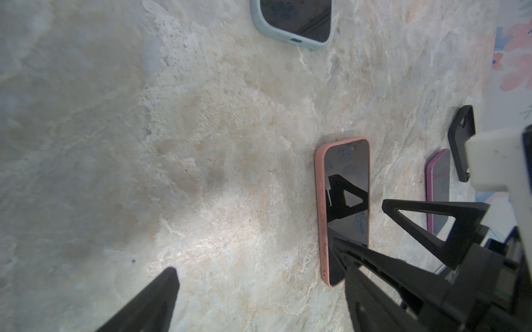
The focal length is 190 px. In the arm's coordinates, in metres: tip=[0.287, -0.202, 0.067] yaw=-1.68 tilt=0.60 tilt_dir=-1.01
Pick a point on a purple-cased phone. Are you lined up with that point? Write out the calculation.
Purple-cased phone: at (438, 166)
Going straight down, the gripper lands at: (224, 232)
Gap right in the picture ≈ 0.367 m
Gap up in the picture ≈ 0.031 m
Picture right, in the arm's axes = (cos(yaw), sin(yaw)) = (cos(-1.68), sin(-1.68)) = (-0.109, -0.994)
Picture up, in the arm's axes = (-sin(yaw), cos(yaw)) = (0.994, -0.109)
Move = gap right × picture right + gap up × picture up = 0.367 × (-0.109, -0.994) + 0.031 × (0.994, -0.109) = (-0.009, -0.368) m
Goal = tip + move = (0.287, -0.202) + (-0.009, -0.368) = (0.278, -0.570) m
Length of the move = √((-0.009)² + (-0.368)²) = 0.368 m
Lined up (within 0.02 m)? 0.368 ≥ 0.02, so no
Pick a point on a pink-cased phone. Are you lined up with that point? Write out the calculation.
Pink-cased phone: at (320, 153)
Going straight down, the gripper lands at: (224, 232)
Gap right in the picture ≈ 0.094 m
Gap up in the picture ≈ 0.056 m
Picture right, in the arm's axes = (cos(yaw), sin(yaw)) = (cos(-1.68), sin(-1.68)) = (-0.109, -0.994)
Picture up, in the arm's axes = (-sin(yaw), cos(yaw)) = (0.994, -0.109)
Move = gap right × picture right + gap up × picture up = 0.094 × (-0.109, -0.994) + 0.056 × (0.994, -0.109) = (0.045, -0.100) m
Goal = tip + move = (0.287, -0.202) + (0.045, -0.100) = (0.332, -0.302) m
Length of the move = √(0.045² + (-0.100)²) = 0.110 m
Lined up (within 0.02 m)? 0.110 ≥ 0.02, so no
